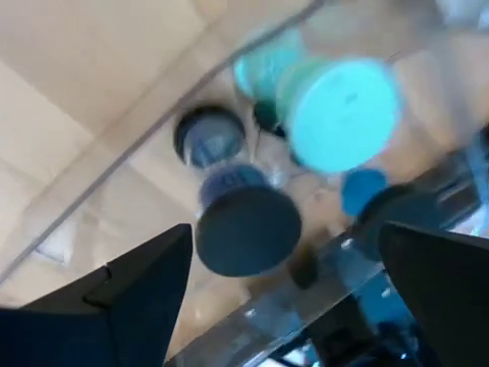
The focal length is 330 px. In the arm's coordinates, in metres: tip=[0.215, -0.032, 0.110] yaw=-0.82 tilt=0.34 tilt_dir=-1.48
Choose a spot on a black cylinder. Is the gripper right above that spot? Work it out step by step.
Black cylinder: at (247, 229)
Spot straight below the gripper: (264, 188)
Offset right in the image ≈ -0.008 m
Offset up in the image ≈ -0.017 m
Image right, in the arm's axes = (cos(yaw), sin(yaw)) = (cos(-0.82), sin(-0.82)) = (0.682, -0.731)
Image up, in the arm's axes = (-sin(yaw), cos(yaw)) = (0.731, 0.682)
Move = offset right × image right + offset up × image up = -0.008 × (0.682, -0.731) + (-0.017) × (0.731, 0.682) = (-0.018, -0.006) m
New position = tip + move = (0.215, -0.032) + (-0.018, -0.006) = (0.197, -0.038) m
Length of the move = √((-0.018)² + (-0.006)²) = 0.019 m
Lined up (within 0.02 m)? 0.019 < 0.02, so yes
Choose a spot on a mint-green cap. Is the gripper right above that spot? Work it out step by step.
Mint-green cap: at (338, 112)
Spot straight below the gripper: (264, 188)
Offset right in the image ≈ 0.027 m
Offset up in the image ≈ 0.031 m
Image right, in the arm's axes = (cos(yaw), sin(yaw)) = (cos(-0.82), sin(-0.82)) = (0.682, -0.731)
Image up, in the arm's axes = (-sin(yaw), cos(yaw)) = (0.731, 0.682)
Move = offset right × image right + offset up × image up = 0.027 × (0.682, -0.731) + 0.031 × (0.731, 0.682) = (0.041, 0.001) m
New position = tip + move = (0.215, -0.032) + (0.041, 0.001) = (0.256, -0.031) m
Length of the move = √(0.041² + 0.001²) = 0.041 m
Lined up (within 0.02 m)? 0.041 ≥ 0.02, so no
